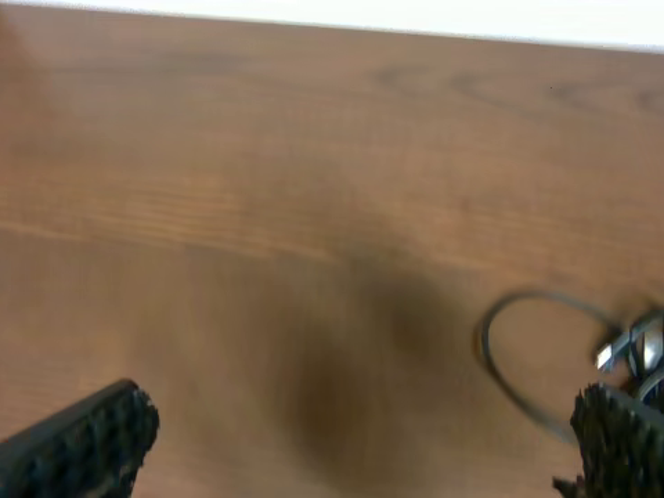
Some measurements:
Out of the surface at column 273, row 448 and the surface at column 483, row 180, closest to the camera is the surface at column 273, row 448.
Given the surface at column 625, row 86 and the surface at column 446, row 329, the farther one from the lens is the surface at column 625, row 86.
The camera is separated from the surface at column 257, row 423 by 30 centimeters.
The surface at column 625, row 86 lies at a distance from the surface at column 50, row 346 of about 61 centimeters.
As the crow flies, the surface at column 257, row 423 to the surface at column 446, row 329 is 15 centimeters.
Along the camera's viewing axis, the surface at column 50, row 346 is 34 centimeters out.
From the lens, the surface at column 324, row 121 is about 46 centimeters away.
